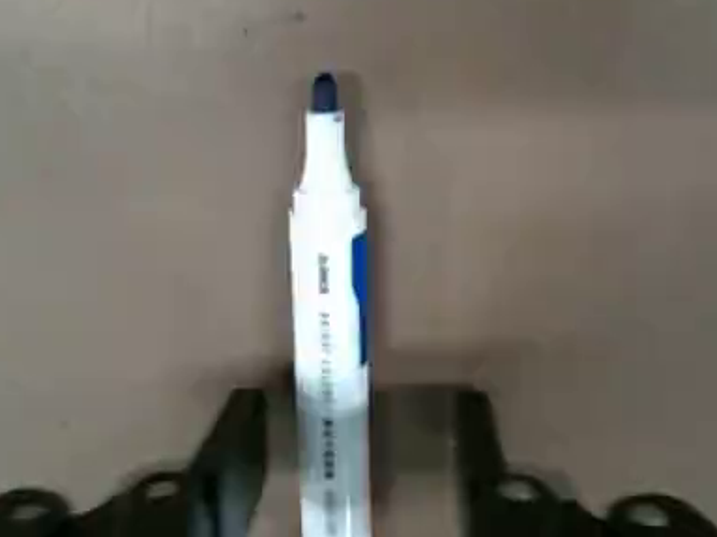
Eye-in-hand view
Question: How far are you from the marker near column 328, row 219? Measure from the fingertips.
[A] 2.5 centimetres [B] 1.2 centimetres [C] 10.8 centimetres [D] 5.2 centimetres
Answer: [D]

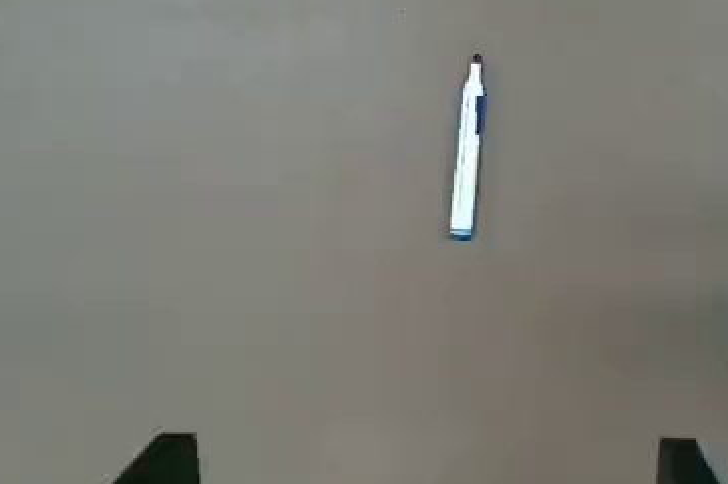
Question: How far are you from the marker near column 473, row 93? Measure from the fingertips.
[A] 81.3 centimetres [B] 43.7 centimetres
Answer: [B]

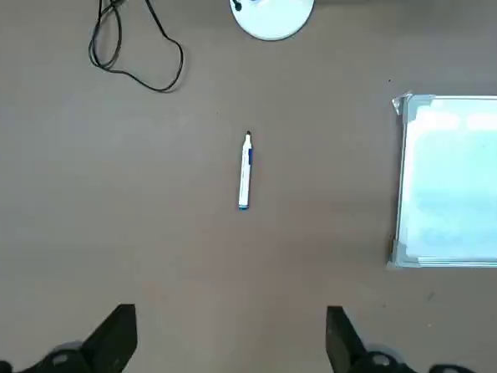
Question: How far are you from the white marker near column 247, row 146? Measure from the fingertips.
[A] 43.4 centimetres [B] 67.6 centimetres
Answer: [A]

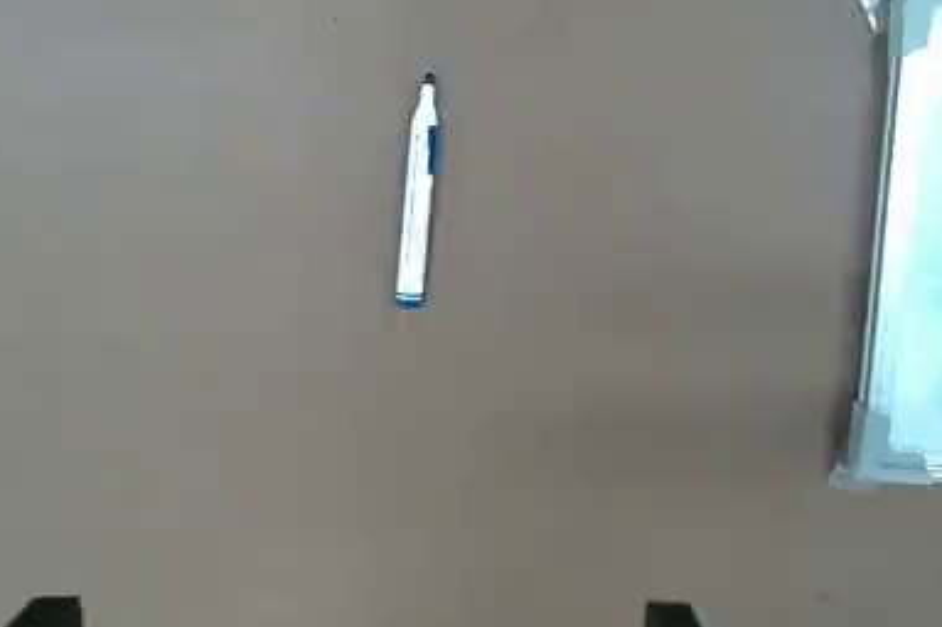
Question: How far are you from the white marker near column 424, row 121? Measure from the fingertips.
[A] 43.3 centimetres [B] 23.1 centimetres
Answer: [A]

